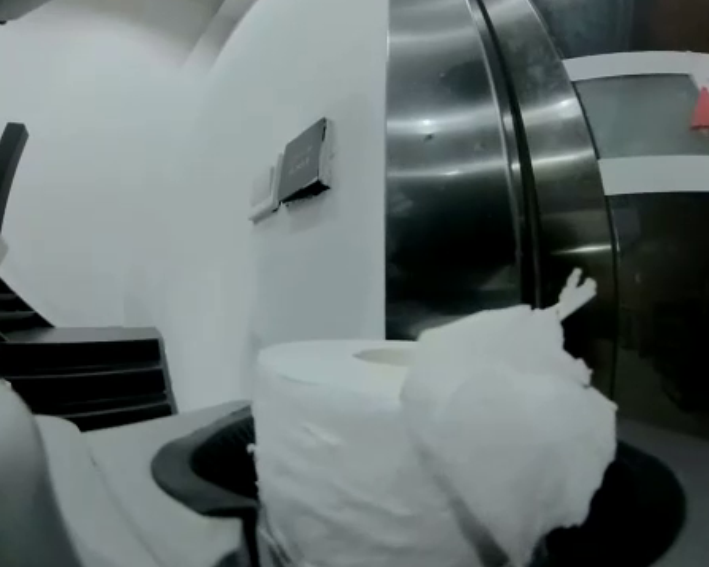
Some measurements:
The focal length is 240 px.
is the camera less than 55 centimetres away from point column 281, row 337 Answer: Yep
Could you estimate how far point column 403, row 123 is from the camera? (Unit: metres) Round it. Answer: 0.14 metres
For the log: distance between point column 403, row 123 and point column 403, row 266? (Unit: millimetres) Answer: 94 millimetres
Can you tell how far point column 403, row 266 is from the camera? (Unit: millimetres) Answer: 132 millimetres
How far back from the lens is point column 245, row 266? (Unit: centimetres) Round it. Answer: 39 centimetres
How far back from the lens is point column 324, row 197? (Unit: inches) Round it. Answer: 10 inches
